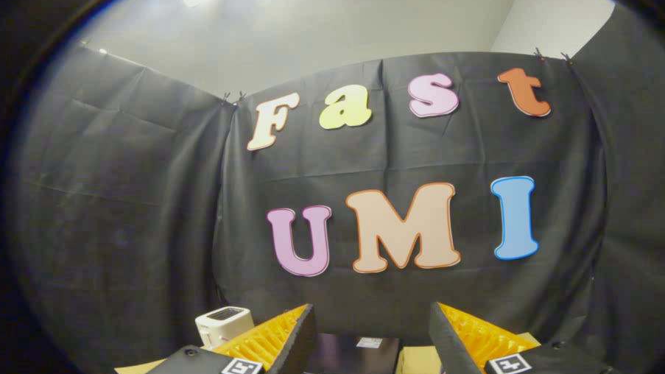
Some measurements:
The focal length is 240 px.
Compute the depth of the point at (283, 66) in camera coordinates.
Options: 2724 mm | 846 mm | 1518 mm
1518 mm

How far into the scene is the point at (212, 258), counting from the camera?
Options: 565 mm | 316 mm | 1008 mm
1008 mm

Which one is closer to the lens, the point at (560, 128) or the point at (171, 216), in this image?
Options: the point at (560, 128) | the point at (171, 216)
the point at (560, 128)

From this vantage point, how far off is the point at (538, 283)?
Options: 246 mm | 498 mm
498 mm

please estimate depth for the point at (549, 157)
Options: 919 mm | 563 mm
563 mm

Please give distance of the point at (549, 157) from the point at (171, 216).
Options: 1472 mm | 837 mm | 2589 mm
1472 mm

